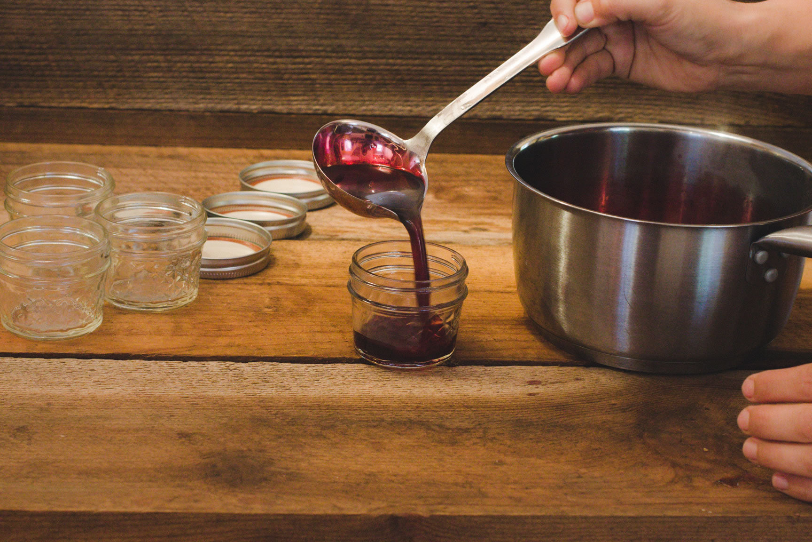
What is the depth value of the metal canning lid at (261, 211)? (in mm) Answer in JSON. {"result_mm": 863}
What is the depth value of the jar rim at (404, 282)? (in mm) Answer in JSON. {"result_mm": 649}
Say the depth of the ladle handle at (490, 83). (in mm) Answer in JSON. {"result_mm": 711}
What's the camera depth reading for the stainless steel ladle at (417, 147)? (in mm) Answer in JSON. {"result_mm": 719}
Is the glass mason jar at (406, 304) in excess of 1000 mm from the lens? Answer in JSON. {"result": false}
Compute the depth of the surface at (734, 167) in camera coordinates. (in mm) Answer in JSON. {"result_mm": 729}
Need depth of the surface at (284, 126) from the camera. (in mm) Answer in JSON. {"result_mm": 1030}
